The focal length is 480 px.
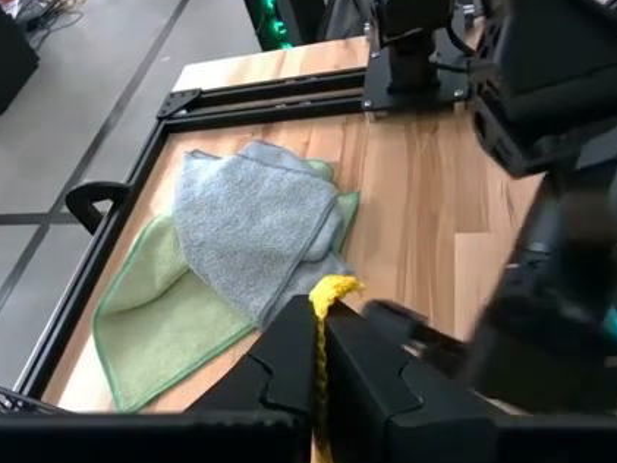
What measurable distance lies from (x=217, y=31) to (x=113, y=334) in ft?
9.390

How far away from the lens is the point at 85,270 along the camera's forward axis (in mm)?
565

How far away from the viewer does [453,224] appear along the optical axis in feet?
1.608

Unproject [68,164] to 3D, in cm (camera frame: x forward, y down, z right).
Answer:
(248.7, -36.1, -130.2)

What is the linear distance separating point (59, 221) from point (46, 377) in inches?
76.54

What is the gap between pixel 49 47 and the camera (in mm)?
3632

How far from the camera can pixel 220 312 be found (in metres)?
0.488

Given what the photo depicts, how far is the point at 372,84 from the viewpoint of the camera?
2.051ft

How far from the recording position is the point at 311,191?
0.519m

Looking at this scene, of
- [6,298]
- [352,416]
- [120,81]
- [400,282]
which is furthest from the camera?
[120,81]

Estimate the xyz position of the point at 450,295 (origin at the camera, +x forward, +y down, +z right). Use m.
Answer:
(0.442, 0.059, 0.129)

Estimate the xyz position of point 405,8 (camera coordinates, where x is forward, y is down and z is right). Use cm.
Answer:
(52.1, -24.1, 10.4)

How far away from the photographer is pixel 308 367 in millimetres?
70

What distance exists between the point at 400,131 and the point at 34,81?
355.3 cm

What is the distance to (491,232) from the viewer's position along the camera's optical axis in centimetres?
47.3

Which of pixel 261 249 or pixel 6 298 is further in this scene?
pixel 6 298

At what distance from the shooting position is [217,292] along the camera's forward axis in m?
0.483

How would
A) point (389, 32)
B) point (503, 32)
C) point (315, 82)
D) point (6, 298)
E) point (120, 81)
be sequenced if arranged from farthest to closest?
1. point (120, 81)
2. point (6, 298)
3. point (315, 82)
4. point (389, 32)
5. point (503, 32)

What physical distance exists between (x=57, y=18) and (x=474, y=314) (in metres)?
4.657

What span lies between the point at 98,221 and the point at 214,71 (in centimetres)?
32.6

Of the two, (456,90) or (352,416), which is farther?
(456,90)

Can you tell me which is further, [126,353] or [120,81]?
[120,81]

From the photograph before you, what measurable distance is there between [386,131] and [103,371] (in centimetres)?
43.1
